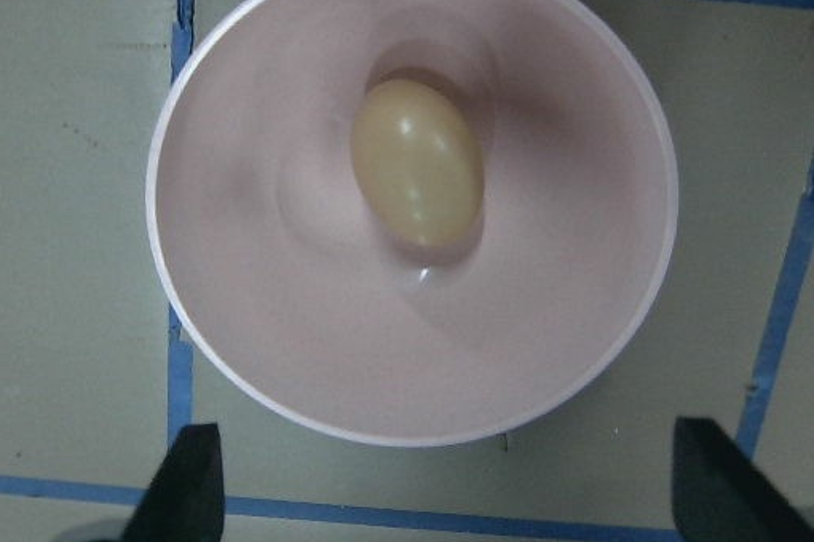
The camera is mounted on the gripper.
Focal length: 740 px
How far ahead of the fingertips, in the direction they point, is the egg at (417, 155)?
about 8.6 cm
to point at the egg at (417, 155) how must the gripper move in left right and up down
left by 0.2 cm, up by 5.5 cm
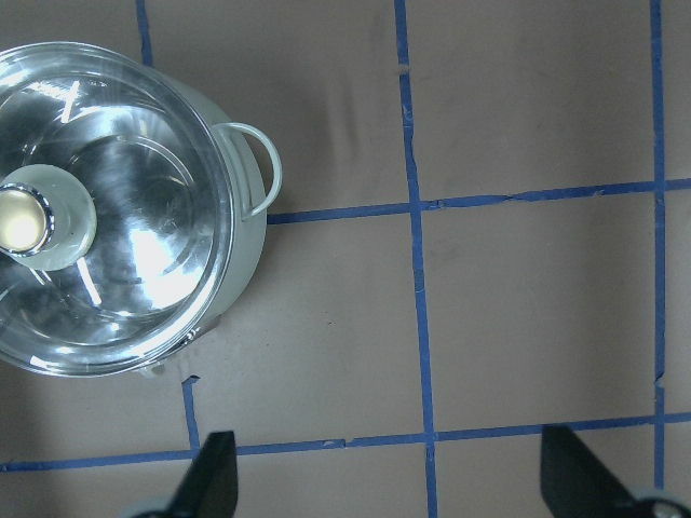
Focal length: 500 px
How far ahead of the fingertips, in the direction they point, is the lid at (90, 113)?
about 28.8 cm
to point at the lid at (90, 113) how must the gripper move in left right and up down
left by 23.4 cm, up by 15.2 cm
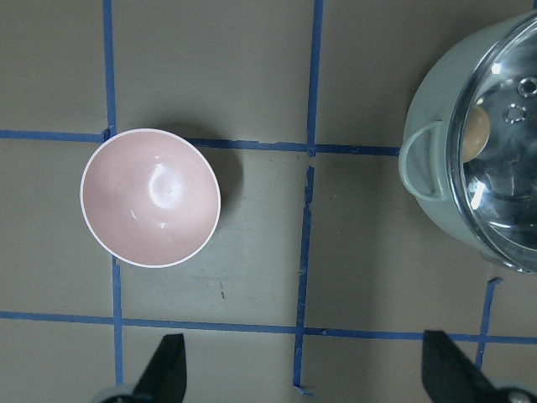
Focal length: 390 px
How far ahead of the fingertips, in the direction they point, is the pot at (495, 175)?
about 27.8 cm
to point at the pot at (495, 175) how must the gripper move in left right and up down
right by 23.3 cm, up by 5.7 cm
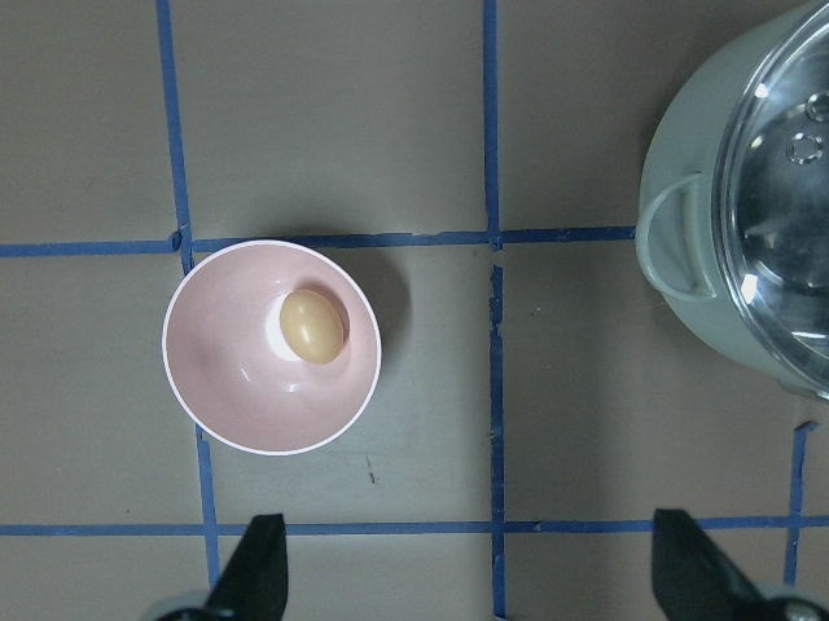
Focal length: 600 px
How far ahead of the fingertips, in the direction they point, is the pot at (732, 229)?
about 17.3 cm
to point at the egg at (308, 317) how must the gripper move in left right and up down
left by 9.5 cm, up by 2.2 cm
